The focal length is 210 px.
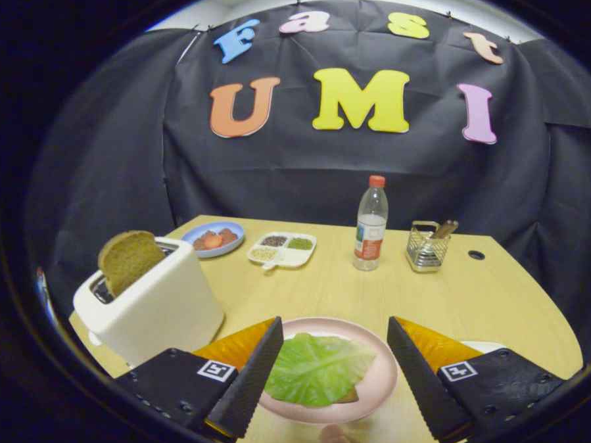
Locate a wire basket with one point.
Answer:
(428, 247)

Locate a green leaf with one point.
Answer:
(317,369)

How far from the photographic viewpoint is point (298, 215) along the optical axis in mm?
852

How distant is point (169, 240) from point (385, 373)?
364mm

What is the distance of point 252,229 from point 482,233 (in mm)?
942

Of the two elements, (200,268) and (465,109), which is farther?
(465,109)

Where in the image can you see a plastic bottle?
(369, 225)

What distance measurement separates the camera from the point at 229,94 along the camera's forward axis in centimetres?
73.0

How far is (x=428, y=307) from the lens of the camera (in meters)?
0.307

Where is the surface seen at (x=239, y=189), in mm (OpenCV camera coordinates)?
(-239, -151, 862)

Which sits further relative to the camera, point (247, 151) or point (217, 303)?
point (247, 151)

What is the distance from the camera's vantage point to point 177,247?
26.7cm

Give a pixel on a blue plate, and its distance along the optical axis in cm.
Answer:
(231, 225), 68.3 cm

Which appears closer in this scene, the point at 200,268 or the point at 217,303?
the point at 200,268

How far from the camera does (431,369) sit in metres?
0.057

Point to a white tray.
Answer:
(483, 346)

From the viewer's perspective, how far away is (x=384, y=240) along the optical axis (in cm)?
58.5

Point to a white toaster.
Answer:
[151,304]

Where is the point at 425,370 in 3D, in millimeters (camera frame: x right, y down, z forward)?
(53, 80, 59)

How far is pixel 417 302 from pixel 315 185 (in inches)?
23.50

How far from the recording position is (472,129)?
52.2 centimetres

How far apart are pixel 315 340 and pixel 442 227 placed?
0.336 metres

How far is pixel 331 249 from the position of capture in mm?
565
